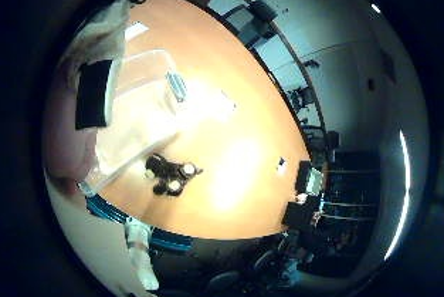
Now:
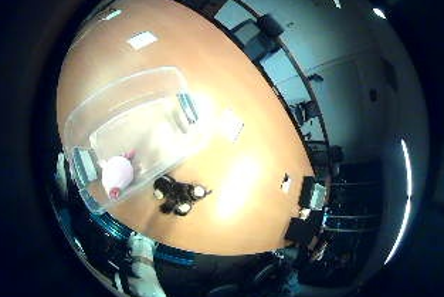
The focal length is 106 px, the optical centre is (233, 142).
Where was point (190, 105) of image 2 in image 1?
[179, 84]
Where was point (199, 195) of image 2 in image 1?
[189, 172]
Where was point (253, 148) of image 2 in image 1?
[246, 129]
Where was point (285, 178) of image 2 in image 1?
[281, 161]
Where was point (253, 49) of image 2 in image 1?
[246, 33]
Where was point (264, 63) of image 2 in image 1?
[259, 49]
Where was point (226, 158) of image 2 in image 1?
[218, 138]
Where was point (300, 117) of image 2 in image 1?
[295, 102]
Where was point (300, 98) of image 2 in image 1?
[296, 85]
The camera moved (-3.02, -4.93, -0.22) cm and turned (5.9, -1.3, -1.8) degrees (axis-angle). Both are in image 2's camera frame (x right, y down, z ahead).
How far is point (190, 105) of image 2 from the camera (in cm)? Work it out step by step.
Match in image 1: (179, 84)
Lens distortion: too large to triangulate
Estimated depth ≈ 32.5 cm
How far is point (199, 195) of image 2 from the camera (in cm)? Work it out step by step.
Match in image 1: (189, 172)
Lens distortion: too large to triangulate
Estimated depth ≈ 33.0 cm
